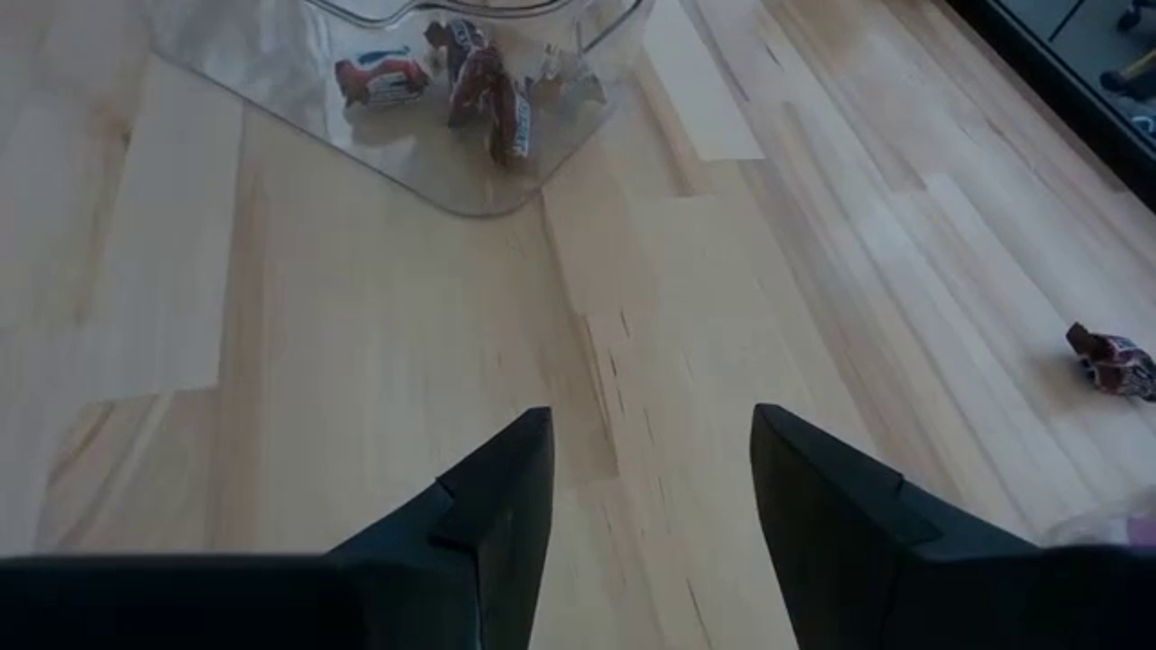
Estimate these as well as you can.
distance camera to the candy seen at x=383, y=80 (cm)	29
width (the candy seen at x=383, y=80) (cm)	3
the candy seen at x=383, y=80 maximum length (cm)	4
